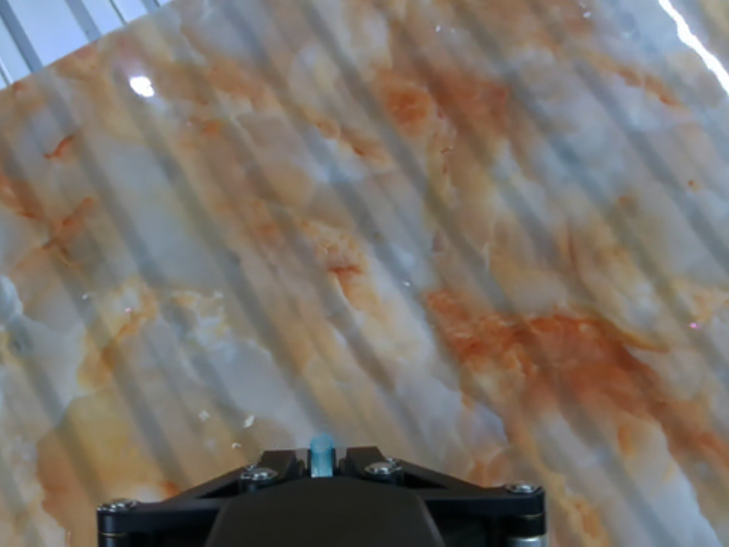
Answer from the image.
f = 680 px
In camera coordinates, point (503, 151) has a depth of 0.406 m.
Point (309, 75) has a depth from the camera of 0.414 m.
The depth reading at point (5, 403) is 0.367 m.
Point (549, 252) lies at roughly 0.394 m from the camera.
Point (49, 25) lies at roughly 0.420 m from the camera.
